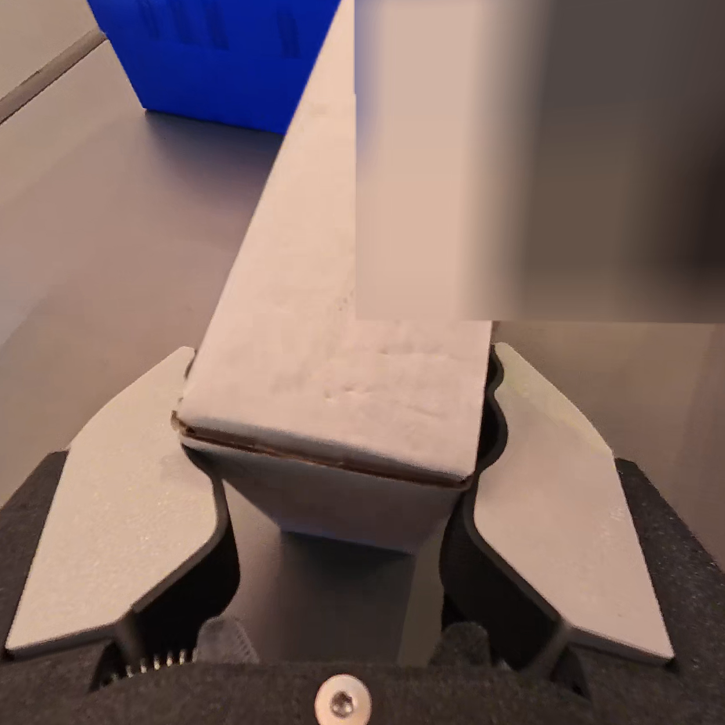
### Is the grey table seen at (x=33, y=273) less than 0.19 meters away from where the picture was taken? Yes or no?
No

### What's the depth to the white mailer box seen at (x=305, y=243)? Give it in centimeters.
9.4 centimeters

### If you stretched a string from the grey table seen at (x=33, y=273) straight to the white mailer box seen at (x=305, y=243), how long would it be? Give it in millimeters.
228 millimeters

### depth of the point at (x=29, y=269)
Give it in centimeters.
25.0 centimeters

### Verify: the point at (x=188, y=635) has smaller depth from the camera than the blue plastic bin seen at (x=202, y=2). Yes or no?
Yes

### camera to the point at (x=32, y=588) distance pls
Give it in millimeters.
62 millimeters

